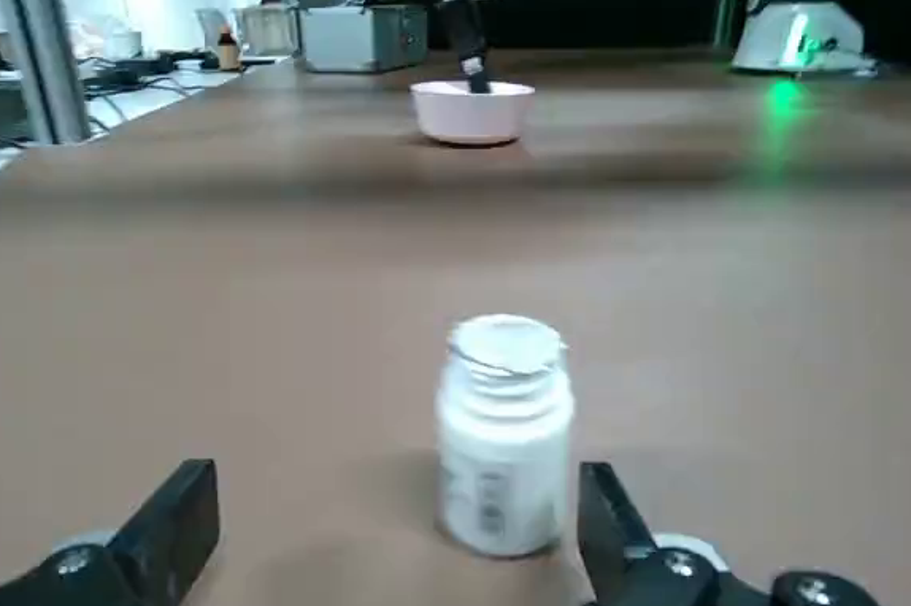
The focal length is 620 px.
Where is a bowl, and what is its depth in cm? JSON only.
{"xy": [473, 111], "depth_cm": 55.5}
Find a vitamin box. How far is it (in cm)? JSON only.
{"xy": [505, 437], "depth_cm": 14.5}
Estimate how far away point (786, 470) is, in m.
0.18
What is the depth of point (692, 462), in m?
0.19
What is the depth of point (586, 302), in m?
0.29
